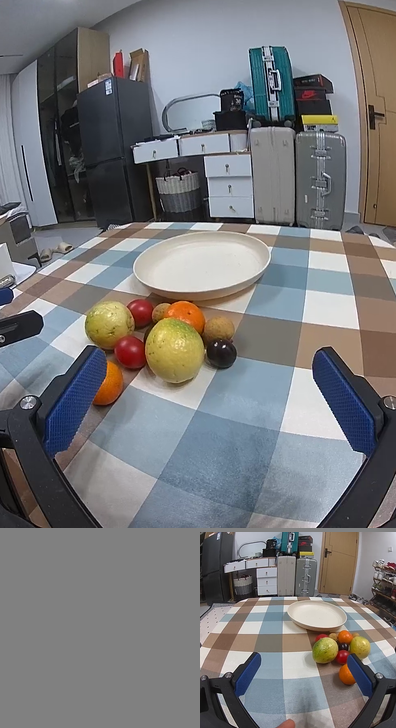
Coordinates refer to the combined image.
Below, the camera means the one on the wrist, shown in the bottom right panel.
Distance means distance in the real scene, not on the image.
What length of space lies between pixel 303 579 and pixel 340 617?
6.294 feet

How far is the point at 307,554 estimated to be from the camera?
1.817m

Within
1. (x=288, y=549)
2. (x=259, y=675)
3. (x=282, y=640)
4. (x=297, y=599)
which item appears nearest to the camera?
(x=259, y=675)

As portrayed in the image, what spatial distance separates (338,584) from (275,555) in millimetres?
2221

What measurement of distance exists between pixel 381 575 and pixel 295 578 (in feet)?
6.114

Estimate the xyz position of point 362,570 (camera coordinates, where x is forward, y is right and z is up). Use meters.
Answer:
(2.425, 2.040, 1.875)

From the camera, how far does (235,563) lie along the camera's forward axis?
156.1 centimetres

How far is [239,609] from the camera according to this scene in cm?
41.9

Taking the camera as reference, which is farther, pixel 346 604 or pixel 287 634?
pixel 346 604

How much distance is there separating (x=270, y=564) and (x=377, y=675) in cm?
225.4

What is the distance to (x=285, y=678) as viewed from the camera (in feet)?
0.610

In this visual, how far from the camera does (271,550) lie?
159.2cm

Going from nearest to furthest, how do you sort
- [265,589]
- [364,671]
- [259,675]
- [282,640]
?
[364,671] → [259,675] → [282,640] → [265,589]

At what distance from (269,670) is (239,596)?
7.896ft

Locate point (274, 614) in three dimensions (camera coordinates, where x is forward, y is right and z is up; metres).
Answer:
(0.396, -0.092, 0.061)

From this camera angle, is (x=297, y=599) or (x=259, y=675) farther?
(x=297, y=599)

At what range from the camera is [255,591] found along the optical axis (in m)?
2.193

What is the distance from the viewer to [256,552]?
1.975 metres

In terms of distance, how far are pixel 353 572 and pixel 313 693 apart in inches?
147.76

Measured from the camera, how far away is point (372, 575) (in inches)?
78.67

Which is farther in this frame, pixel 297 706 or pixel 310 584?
pixel 310 584

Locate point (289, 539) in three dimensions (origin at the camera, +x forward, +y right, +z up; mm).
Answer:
(1457, -205, 1788)

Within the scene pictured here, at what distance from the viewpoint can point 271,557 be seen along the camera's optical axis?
1.651 meters
